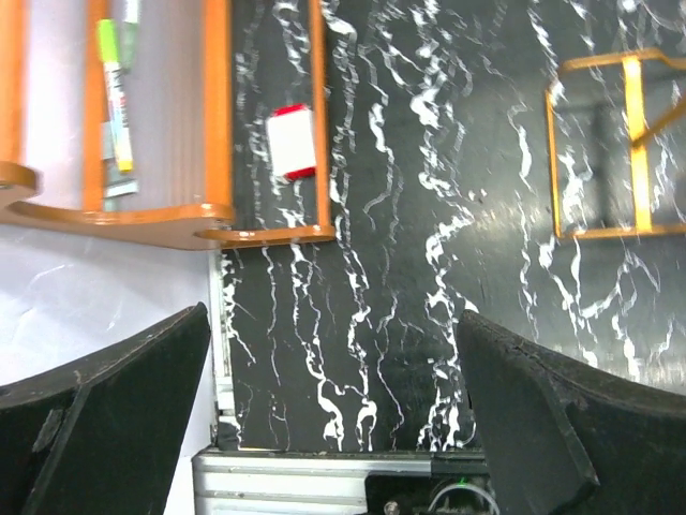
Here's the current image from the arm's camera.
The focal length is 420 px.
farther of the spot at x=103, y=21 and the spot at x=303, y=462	The spot at x=303, y=462.
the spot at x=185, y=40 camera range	35.7 cm.
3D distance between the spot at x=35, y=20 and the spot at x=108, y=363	39.1 cm.
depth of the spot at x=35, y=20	34.5 cm.
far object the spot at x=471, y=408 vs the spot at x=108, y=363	The spot at x=471, y=408.
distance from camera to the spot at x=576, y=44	40.2 cm.
